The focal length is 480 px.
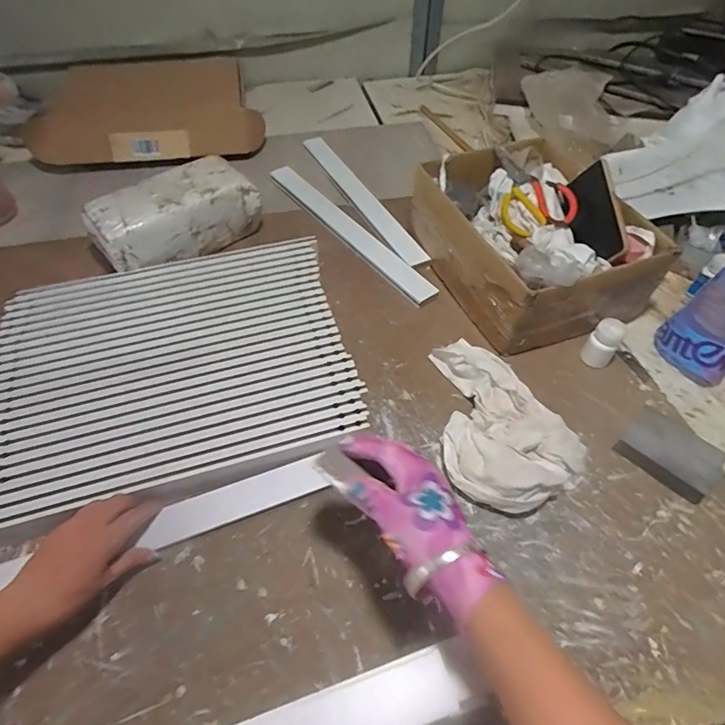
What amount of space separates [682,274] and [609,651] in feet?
2.121

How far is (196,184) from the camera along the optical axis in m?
0.761

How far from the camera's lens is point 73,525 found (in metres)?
0.467

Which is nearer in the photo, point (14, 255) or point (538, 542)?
point (538, 542)

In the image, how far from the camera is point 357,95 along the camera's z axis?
1.136 meters

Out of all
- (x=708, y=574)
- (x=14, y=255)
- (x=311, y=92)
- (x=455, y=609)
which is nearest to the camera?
(x=455, y=609)

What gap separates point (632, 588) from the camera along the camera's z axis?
1.585 feet

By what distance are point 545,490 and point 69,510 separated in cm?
49.5

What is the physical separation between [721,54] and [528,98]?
0.551 metres

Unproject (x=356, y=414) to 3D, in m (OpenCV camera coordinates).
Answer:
(-0.008, 0.062, 0.569)

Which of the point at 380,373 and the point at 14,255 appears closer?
the point at 380,373

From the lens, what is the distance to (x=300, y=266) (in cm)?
72.8

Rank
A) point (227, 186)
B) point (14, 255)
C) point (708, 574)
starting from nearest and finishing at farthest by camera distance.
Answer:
point (708, 574) < point (227, 186) < point (14, 255)

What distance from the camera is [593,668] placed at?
1.440 feet

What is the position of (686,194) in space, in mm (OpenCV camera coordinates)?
(544, -282, 805)

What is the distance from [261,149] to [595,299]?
0.736 meters

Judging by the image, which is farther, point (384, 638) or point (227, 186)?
point (227, 186)

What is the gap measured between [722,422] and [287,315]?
600mm

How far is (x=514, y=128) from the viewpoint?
42.74 inches

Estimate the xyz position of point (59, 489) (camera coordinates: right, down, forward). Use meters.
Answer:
(-0.321, 0.135, 0.509)

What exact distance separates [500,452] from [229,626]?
12.81 inches

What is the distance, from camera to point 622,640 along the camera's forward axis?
1.481ft

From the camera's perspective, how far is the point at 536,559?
0.500 metres
